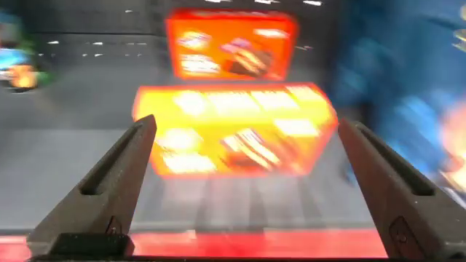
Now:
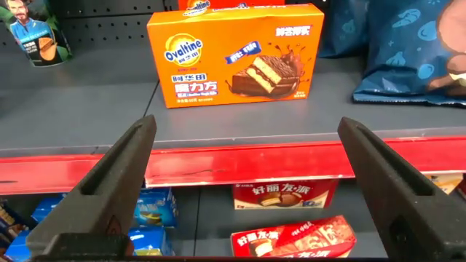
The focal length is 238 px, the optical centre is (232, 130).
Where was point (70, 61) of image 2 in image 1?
[51, 84]
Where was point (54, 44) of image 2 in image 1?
[32, 70]
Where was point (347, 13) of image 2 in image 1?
[351, 65]
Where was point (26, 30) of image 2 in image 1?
out of view
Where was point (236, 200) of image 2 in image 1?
hidden
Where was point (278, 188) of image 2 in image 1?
hidden
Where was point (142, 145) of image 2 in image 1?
on the gripper
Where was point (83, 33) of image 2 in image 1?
[64, 48]
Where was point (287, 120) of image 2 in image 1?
[281, 201]
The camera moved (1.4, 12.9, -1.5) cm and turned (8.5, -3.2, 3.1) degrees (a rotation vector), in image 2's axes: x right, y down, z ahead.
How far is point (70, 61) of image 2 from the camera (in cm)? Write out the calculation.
In image 1: (51, 84)
Lens distortion: small
Corrected for the turn = (51, 84) rotated by (-8.5, 3.2, -3.1) degrees = (72, 130)
Parallax in y = 130 − 61 = 69 px
Pixels from centre = 130 − 130 = 0 px
Depth = (focal length × move down − pixels from centre × move ahead) ÷ parallax = (238 × 12.9 − 0 × (-1.5)) ÷ 69 = (3070.2 − 0) ÷ 69 = 3070.2 ÷ 69 = 44.5 cm
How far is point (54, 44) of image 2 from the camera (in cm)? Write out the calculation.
In image 1: (32, 70)
Lens distortion: small
Corrected for the turn = (32, 70) rotated by (-8.5, 3.2, -3.1) degrees = (56, 118)
Parallax in y = 118 − 44 = 74 px
Pixels from centre = 118 − 130 = -12 px
Depth = (focal length × move down − pixels from centre × move ahead) ÷ parallax = (238 × 12.9 − (-12) × (-1.5)) ÷ 74 = (3070.2 − 18) ÷ 74 = 3052.2 ÷ 74 = 41.2 cm
